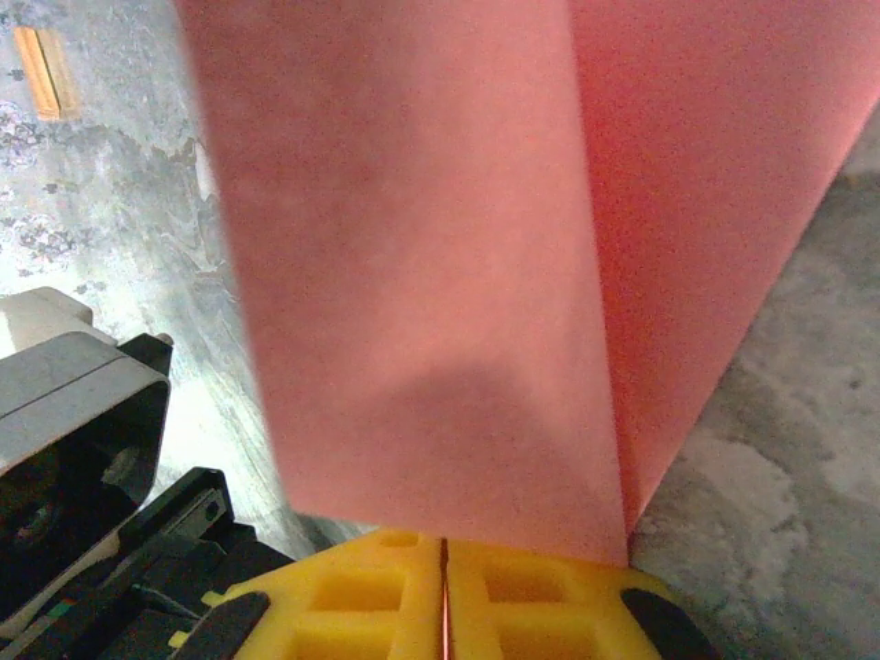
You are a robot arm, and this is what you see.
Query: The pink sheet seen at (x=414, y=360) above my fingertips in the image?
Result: yes
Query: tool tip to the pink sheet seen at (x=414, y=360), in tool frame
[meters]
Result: left: 0.00 meters, up: 0.04 meters, back: 0.01 meters
